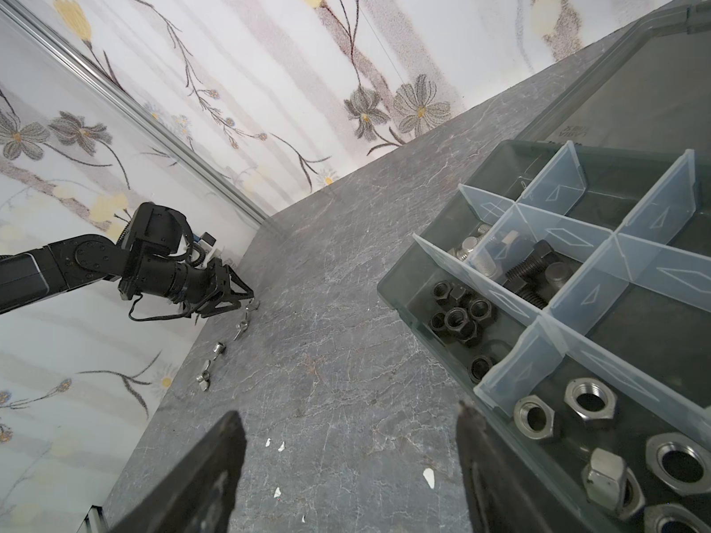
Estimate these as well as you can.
Input: Compare the surface at 45,187 with the surface at 612,153: which one is closer to the camera?
Output: The surface at 612,153
Input: So how far is the surface at 538,21 from the surface at 45,187, in inches? A rough figure will do.
Output: About 37 in
Input: Give me the range from the camera to the surface at 538,21. (in inches) A rough figure will do.
Output: About 16 in
Input: How far into the scene is the surface at 170,141, counting from the camera, in inches? A rough figure will do.
Output: About 31 in
